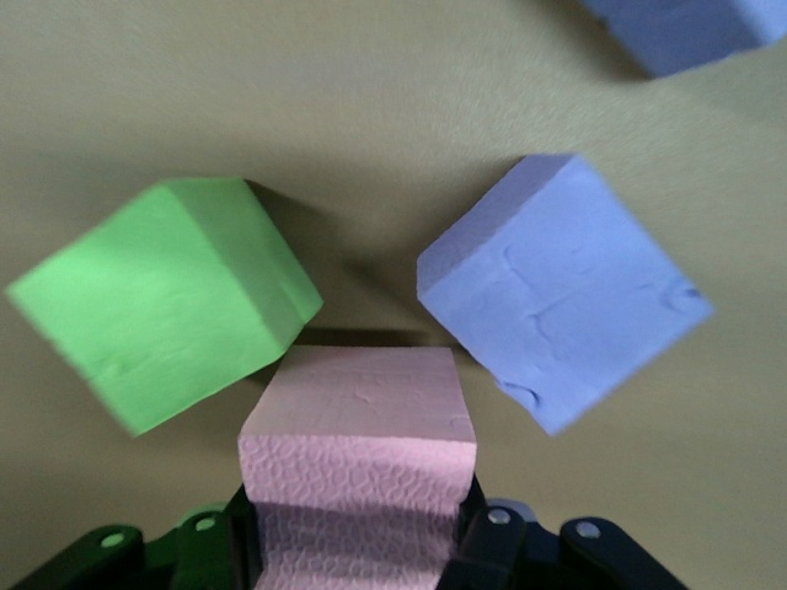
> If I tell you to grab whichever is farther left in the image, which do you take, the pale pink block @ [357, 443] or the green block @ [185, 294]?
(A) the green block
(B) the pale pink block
A
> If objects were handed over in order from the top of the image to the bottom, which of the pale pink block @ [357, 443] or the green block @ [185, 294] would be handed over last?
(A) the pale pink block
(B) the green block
A
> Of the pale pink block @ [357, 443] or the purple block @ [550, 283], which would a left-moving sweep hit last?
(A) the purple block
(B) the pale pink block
B
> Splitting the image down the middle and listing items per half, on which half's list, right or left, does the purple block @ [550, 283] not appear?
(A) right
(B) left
B
